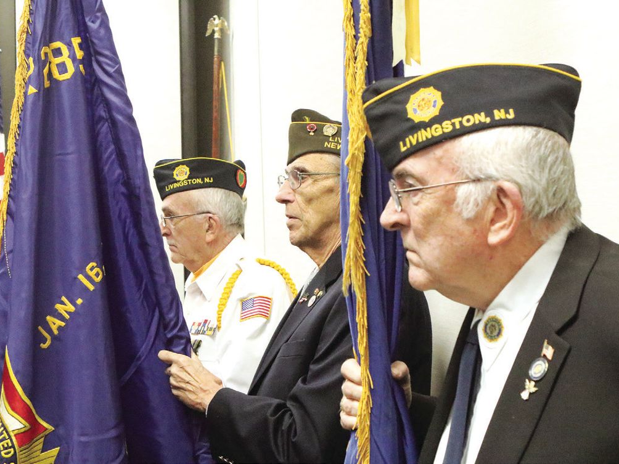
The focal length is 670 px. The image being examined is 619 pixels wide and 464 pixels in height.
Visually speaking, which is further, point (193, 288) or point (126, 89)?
point (193, 288)

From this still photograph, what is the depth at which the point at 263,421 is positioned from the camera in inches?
60.7

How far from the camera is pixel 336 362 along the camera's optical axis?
1.49 metres

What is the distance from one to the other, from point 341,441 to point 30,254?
2.66 feet

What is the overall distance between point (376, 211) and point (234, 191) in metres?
1.62

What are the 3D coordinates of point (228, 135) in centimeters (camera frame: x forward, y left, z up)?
(409, 50, 59)

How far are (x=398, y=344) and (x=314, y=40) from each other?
1.70 metres

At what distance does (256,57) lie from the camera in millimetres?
3493

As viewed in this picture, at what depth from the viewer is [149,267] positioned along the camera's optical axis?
162cm

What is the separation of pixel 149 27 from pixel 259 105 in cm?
119

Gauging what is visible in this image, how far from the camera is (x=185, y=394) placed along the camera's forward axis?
1.59 meters

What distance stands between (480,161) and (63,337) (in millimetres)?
1019

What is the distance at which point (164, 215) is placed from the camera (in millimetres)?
2784

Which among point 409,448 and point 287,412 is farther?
point 287,412

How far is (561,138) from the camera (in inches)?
40.1

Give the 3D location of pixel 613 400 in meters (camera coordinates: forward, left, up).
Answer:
(0.89, -0.40, -0.22)

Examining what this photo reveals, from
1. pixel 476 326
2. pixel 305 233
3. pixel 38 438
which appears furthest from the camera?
pixel 305 233

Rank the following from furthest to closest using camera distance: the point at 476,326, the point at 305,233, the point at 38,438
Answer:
the point at 305,233, the point at 38,438, the point at 476,326

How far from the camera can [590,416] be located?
0.89 m

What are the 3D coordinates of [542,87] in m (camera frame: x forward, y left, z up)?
(1.01, -0.35, 0.22)

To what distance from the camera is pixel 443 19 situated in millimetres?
1781

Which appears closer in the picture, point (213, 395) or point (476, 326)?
point (476, 326)

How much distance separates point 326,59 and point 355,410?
1701 millimetres
